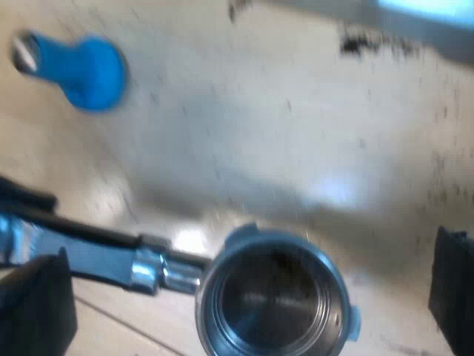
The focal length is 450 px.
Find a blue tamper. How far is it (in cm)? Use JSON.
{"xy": [89, 70], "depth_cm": 30.7}
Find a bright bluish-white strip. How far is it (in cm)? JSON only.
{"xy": [421, 12], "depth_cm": 27.1}
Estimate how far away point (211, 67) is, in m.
0.309
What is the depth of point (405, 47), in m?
0.275
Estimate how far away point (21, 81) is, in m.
0.353
